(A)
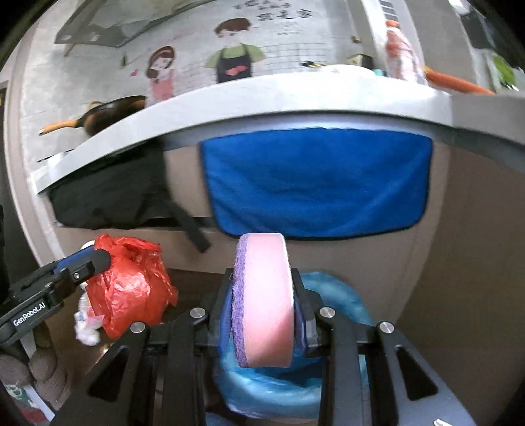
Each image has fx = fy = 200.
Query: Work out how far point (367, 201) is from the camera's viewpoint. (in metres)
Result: 0.269 metres
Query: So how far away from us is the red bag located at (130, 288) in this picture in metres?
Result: 0.146 metres
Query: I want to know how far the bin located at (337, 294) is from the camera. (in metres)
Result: 0.308 metres
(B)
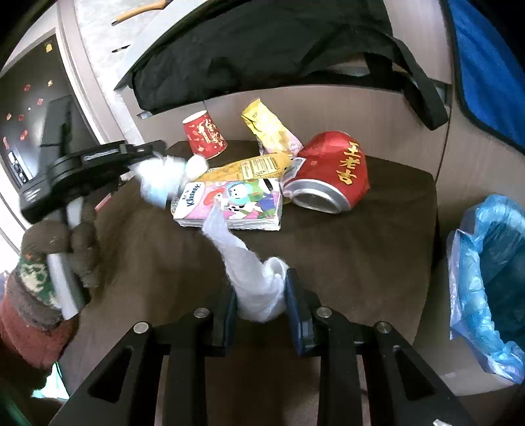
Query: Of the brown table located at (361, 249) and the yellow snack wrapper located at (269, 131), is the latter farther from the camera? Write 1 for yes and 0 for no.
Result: 1
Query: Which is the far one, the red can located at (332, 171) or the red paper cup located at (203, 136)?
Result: The red paper cup
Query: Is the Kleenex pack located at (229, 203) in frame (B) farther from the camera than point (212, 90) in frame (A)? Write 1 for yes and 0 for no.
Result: 0
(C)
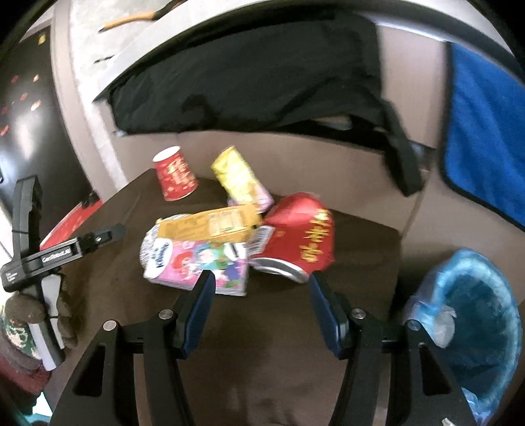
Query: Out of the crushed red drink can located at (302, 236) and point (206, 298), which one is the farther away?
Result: The crushed red drink can located at (302, 236)
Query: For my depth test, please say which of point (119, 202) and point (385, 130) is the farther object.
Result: Point (119, 202)
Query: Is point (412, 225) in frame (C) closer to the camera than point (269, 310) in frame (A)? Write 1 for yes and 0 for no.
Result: 0
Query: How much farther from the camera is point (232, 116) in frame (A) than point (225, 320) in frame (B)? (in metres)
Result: 0.170 metres
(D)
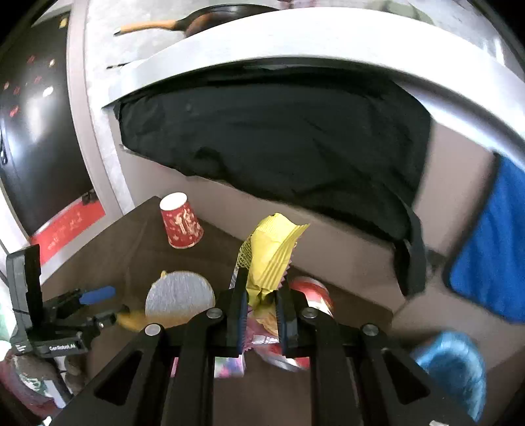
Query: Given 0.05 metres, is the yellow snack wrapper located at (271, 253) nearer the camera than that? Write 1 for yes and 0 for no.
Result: 0
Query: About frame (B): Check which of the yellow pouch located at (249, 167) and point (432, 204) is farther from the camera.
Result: The yellow pouch located at (249, 167)
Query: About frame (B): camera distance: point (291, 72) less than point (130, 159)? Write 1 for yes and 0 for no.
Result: 0
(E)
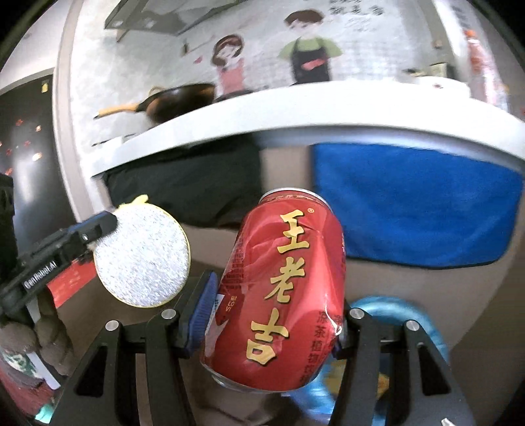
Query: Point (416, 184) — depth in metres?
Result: 0.197 metres
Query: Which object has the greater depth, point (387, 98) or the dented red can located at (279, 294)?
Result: Point (387, 98)
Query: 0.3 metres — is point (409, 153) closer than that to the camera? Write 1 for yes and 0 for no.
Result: 1
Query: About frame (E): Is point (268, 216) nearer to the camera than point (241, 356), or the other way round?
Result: Point (241, 356)
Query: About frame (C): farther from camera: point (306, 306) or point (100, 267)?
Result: Point (100, 267)
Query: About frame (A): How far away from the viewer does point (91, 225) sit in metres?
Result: 0.427 metres
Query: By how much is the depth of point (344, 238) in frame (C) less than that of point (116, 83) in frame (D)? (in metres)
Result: 0.069 metres
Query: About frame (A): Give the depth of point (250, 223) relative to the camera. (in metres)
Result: 0.322 metres
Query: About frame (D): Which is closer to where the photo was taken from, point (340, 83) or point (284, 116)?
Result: Point (340, 83)
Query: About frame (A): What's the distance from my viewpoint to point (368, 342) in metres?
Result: 0.063 metres
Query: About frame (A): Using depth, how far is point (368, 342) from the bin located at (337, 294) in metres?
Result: 0.271 metres
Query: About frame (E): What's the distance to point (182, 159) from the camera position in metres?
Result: 0.376 metres
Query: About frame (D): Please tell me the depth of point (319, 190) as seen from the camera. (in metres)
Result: 0.218 metres
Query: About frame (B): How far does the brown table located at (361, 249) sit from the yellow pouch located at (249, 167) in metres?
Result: 0.172 metres
